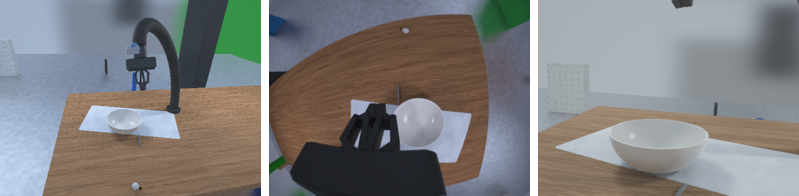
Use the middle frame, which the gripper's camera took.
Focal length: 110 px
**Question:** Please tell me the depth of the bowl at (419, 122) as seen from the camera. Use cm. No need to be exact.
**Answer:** Its depth is about 45 cm.

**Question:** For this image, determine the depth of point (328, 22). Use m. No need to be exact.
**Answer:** The depth is 1.06 m.

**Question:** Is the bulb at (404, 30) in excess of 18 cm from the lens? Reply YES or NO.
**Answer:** YES

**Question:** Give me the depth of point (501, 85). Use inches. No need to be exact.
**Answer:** Around 37 in.

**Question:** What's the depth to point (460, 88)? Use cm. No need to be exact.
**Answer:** Point (460, 88) sits about 41 cm away.

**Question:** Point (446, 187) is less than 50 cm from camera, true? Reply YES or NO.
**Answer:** NO

